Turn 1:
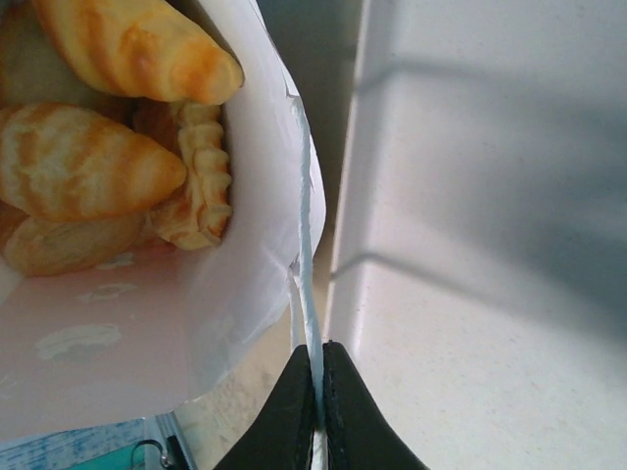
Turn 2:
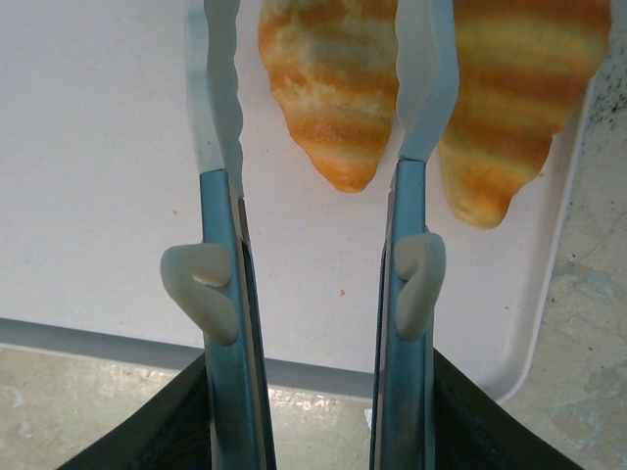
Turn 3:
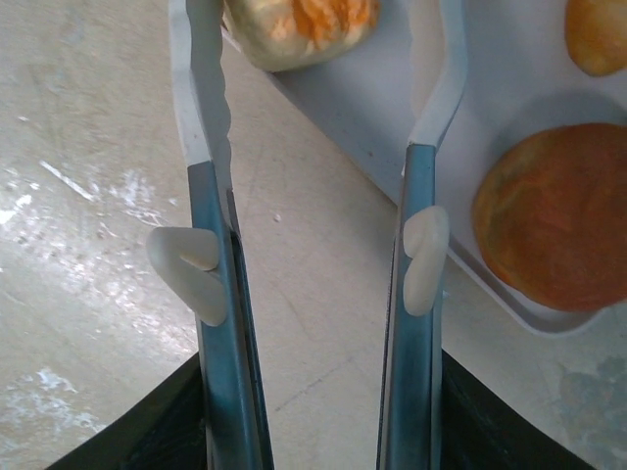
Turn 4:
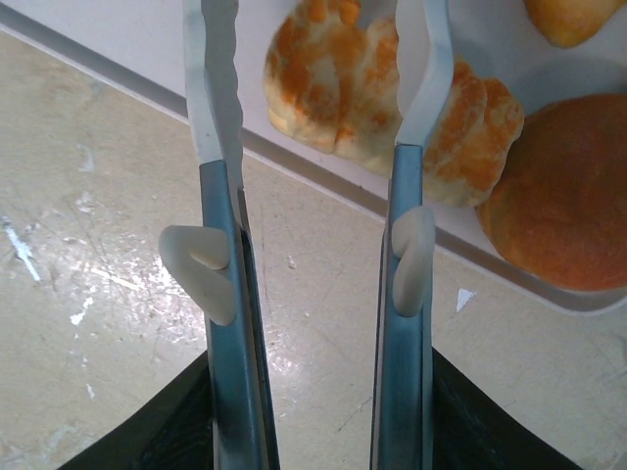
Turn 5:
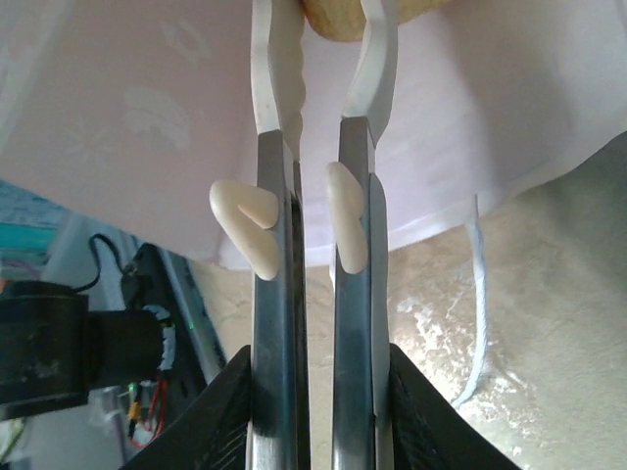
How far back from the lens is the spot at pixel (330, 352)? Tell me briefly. About 9 in from the camera.
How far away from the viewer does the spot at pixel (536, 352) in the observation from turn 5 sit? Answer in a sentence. I'd estimate 7 in.
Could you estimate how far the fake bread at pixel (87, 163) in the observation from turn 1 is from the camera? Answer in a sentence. I'd estimate 7 in.
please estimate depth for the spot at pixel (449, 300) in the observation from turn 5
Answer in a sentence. The spot at pixel (449, 300) in the observation from turn 5 sits about 8 in away.
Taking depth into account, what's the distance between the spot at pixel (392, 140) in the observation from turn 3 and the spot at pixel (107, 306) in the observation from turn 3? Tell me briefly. About 6 in.
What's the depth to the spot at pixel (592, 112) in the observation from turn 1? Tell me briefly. About 3 in from the camera.
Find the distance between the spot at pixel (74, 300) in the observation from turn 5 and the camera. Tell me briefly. 11 in from the camera.
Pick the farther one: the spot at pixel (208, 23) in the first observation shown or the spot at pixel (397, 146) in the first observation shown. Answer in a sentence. It's the spot at pixel (208, 23) in the first observation shown.
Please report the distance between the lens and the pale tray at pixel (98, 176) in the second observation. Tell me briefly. Estimated at 8 in.
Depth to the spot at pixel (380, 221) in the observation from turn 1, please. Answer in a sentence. The camera is 6 in from the spot at pixel (380, 221) in the observation from turn 1.
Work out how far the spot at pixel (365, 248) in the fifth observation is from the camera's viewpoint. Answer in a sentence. I'd say 3 in.
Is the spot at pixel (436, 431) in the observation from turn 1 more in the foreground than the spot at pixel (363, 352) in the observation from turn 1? Yes
